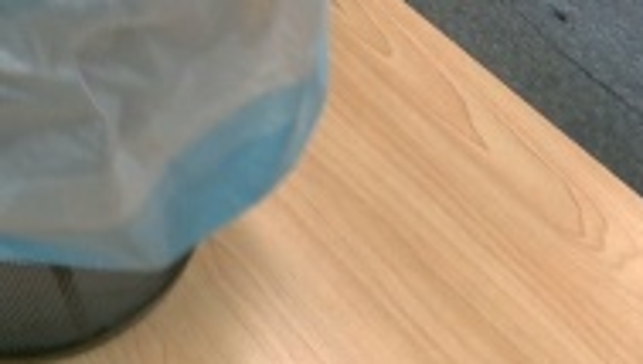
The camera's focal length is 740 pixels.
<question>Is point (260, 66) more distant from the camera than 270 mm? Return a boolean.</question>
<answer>False</answer>
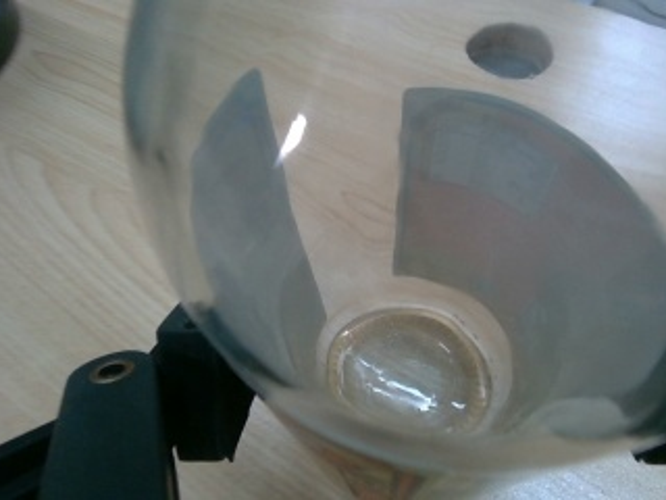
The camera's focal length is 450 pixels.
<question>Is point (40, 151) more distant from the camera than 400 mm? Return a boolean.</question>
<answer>False</answer>
